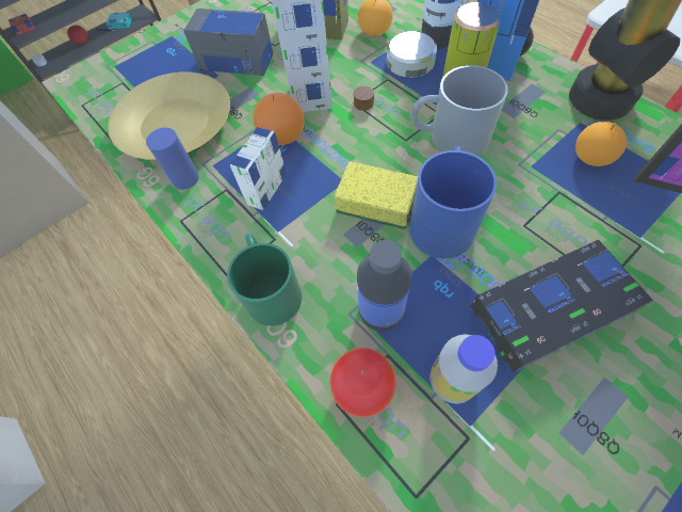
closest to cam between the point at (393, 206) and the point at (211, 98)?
The point at (393, 206)
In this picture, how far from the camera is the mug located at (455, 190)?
54.2 centimeters
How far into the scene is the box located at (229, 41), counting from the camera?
68.7 centimeters
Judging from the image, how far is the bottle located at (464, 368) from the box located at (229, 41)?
63.5 centimeters
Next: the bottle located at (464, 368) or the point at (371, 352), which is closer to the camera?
The bottle located at (464, 368)
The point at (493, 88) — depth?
58.6 centimeters
